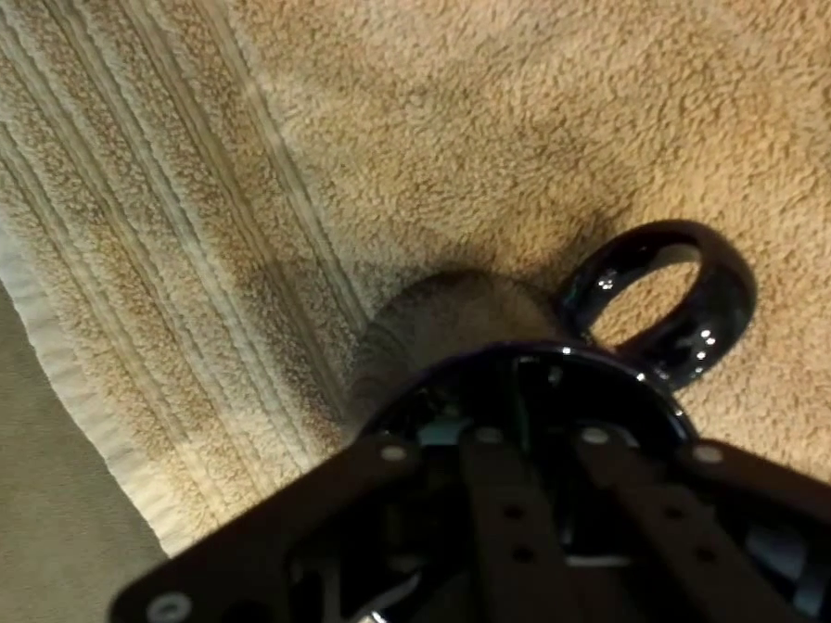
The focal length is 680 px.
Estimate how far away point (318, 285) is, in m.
0.233
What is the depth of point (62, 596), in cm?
117.7
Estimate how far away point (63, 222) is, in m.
0.230
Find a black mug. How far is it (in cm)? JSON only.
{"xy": [479, 355], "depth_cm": 14.3}
